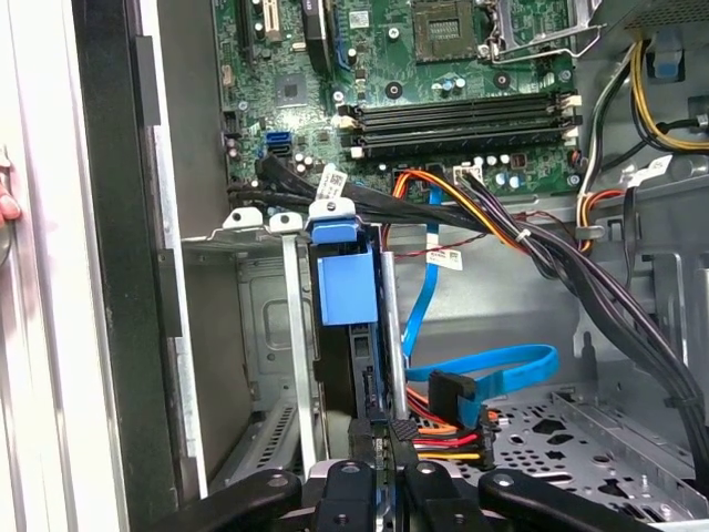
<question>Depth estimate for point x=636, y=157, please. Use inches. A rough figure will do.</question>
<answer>12 inches.</answer>
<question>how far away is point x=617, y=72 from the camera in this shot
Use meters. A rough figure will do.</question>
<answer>It's about 0.29 meters away.</answer>
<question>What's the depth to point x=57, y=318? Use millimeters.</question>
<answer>I'd estimate 334 millimeters.</answer>
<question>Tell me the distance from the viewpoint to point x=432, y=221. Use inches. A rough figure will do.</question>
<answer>Looks like 10 inches.</answer>
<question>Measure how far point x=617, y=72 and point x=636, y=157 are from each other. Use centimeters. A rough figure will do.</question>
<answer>I get 6 centimeters.</answer>
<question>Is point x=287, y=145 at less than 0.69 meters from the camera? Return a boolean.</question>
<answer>true</answer>
